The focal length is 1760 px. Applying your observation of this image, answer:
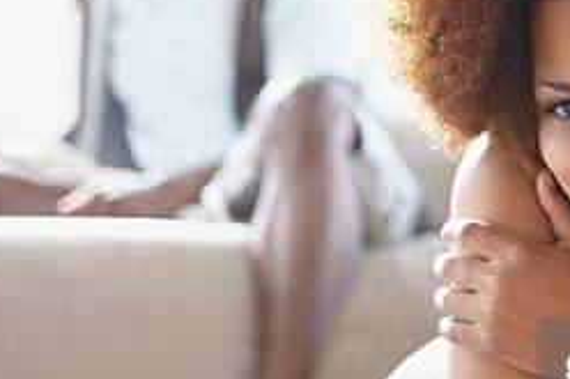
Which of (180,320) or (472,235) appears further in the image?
(180,320)

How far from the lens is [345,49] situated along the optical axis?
276 cm

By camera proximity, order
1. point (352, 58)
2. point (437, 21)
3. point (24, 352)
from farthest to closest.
point (352, 58), point (24, 352), point (437, 21)

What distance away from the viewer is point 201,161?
2.80m

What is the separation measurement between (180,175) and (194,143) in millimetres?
219

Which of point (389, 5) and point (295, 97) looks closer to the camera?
point (389, 5)

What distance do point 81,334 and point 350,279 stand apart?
396 millimetres

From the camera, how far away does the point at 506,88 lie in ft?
4.19

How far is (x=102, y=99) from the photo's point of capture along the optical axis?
2.98m

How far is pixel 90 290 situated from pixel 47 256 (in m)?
0.07

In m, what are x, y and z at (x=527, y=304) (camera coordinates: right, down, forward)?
(0.17, 0.08, 1.24)

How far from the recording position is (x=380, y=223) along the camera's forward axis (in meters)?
2.52

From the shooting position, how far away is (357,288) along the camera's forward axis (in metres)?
2.47

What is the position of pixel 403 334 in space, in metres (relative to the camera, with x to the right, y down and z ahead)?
(0.17, 0.20, 2.47)

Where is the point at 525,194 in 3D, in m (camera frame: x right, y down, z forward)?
(0.18, 0.00, 1.32)

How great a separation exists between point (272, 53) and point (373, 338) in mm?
546

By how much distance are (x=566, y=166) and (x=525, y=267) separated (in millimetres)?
84

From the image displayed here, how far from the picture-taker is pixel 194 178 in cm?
264

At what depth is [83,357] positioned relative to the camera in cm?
227

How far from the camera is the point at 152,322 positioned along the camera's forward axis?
2323mm

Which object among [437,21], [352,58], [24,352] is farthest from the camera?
[352,58]

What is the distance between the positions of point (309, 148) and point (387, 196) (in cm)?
17

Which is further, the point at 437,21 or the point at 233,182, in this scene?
the point at 233,182
